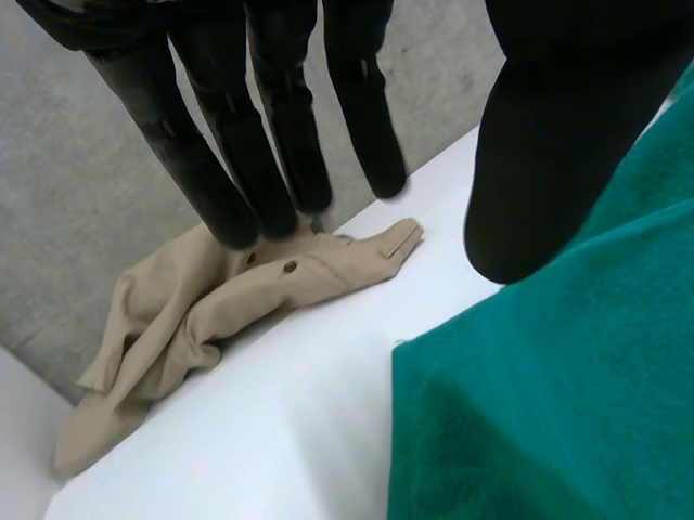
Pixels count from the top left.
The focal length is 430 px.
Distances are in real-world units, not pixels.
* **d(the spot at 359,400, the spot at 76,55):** 526 mm
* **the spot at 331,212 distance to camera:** 676 mm
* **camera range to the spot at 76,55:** 514 mm
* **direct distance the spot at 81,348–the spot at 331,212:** 409 mm
